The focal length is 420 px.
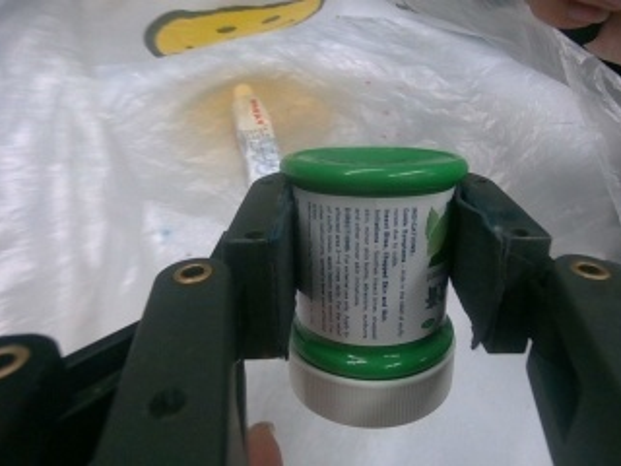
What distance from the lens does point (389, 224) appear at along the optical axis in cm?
7.3

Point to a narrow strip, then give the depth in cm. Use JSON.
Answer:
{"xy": [257, 136], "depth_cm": 26.8}

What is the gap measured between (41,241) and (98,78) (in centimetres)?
14.3

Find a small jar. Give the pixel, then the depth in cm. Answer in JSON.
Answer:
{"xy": [373, 263], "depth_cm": 7.6}

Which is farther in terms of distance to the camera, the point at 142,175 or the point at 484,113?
the point at 484,113

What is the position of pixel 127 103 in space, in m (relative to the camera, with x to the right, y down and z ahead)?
(-0.124, -0.088, 0.299)

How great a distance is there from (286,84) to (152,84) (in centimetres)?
9.6

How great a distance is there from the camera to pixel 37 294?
0.689 ft

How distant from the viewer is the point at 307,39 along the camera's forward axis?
0.367 metres

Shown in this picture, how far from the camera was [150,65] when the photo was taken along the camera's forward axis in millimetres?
328

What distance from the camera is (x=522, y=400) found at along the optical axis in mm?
189

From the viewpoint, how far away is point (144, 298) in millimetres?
212

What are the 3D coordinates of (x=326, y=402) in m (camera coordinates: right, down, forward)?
(0.004, 0.038, 0.094)

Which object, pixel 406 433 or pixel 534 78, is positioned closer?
pixel 406 433

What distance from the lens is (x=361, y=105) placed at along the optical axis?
317 millimetres

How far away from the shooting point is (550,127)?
0.311m

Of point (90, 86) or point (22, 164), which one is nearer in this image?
point (22, 164)

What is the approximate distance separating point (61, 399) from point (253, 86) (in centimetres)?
29.5
